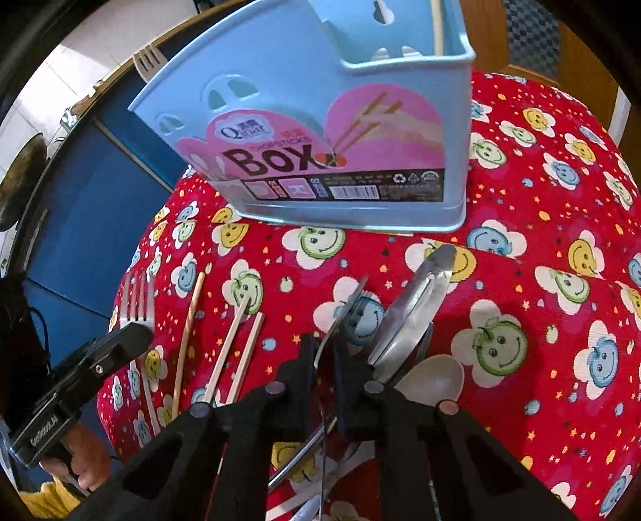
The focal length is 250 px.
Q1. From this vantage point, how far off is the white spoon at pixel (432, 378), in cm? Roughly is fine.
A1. 9

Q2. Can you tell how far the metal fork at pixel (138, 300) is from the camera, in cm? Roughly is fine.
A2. 12

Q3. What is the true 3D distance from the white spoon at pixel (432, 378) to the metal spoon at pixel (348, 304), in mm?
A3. 56

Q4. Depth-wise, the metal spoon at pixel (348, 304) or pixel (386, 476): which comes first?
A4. pixel (386, 476)

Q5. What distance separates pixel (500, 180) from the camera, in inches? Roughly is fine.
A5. 5

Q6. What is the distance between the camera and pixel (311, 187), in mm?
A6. 132

